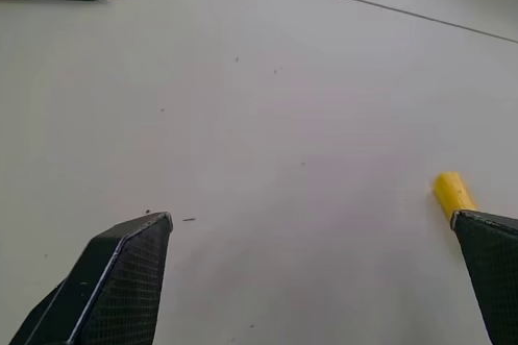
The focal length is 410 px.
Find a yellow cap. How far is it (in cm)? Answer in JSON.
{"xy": [450, 191], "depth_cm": 16.3}
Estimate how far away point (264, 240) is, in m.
0.155
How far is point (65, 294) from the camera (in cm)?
6.3
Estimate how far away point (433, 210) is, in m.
0.164
